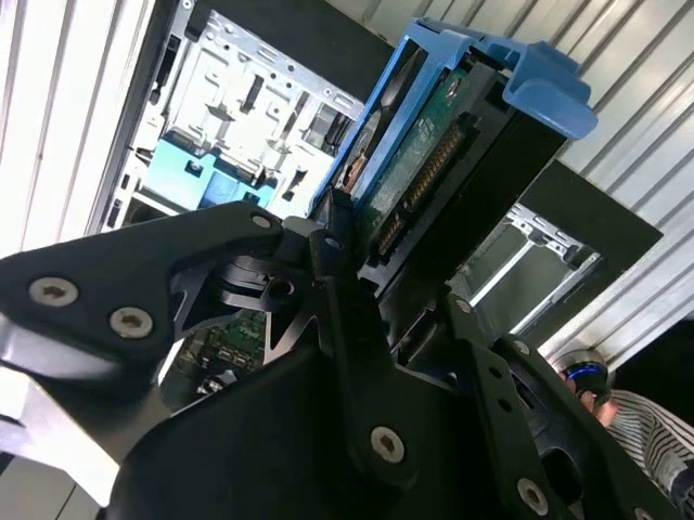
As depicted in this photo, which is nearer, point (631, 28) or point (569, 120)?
point (569, 120)

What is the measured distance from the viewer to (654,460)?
78.6 cm

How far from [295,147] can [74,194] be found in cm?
34.7

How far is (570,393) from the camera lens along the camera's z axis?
0.107 meters

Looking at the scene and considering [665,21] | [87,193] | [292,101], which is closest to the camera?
[292,101]

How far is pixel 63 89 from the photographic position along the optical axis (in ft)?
1.421

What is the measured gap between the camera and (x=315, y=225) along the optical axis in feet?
0.431

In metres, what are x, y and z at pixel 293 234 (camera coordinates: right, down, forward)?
(-0.014, -0.006, 0.118)

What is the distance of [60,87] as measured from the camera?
432 millimetres

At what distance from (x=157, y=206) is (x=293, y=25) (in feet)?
0.517

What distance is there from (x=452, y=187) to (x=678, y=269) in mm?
551

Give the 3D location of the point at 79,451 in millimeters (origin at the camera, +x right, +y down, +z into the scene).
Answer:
(-39, 28, 62)

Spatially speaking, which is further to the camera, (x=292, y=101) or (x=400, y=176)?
(x=292, y=101)

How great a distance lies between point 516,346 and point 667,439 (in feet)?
2.938

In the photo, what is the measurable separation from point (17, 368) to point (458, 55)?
125 millimetres

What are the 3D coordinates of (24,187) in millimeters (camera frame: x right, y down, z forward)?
(-371, -81, 492)

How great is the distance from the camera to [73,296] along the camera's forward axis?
6.6 cm

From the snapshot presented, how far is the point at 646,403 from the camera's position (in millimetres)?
806

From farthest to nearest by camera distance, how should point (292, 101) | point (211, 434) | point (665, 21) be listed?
point (665, 21), point (292, 101), point (211, 434)

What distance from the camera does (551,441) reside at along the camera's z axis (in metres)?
0.099

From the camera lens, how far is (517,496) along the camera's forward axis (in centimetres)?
6.5

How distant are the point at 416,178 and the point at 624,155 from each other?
0.436m

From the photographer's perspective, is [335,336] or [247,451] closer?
[247,451]
